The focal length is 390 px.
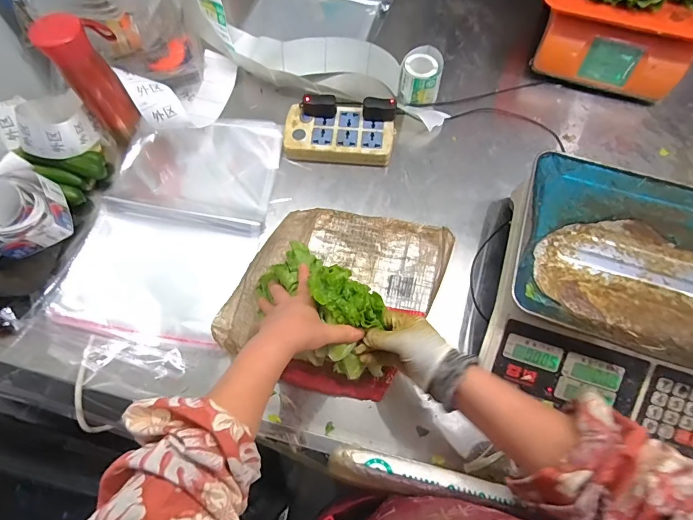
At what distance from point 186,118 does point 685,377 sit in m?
0.759

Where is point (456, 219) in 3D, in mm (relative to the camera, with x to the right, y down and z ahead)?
(175, -64, 614)

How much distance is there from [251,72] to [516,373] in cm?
66.6

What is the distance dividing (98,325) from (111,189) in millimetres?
236

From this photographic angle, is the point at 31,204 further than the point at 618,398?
Yes

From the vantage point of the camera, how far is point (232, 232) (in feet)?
1.948

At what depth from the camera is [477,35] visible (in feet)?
2.509

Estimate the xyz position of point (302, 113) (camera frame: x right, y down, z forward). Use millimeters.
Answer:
(-75, -248, 653)

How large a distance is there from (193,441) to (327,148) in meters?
0.477

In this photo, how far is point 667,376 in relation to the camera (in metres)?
0.451

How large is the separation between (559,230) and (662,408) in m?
0.236

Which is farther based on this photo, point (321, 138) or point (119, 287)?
point (321, 138)

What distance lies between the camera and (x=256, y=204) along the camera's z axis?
0.617m

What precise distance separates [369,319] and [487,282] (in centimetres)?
21.6

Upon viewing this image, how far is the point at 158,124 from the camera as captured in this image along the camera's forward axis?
61.1 centimetres

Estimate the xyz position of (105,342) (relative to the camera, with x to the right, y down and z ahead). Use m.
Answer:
(-0.326, 0.111, 0.524)

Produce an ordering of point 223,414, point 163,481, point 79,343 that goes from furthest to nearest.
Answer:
point 79,343 → point 223,414 → point 163,481

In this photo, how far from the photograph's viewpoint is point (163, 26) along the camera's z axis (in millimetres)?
713

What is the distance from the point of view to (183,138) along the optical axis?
2.283 ft

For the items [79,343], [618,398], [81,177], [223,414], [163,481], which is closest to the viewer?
[163,481]

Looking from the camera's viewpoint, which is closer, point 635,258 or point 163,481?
point 163,481

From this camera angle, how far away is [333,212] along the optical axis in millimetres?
606

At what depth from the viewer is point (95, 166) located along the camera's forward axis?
2.008 feet
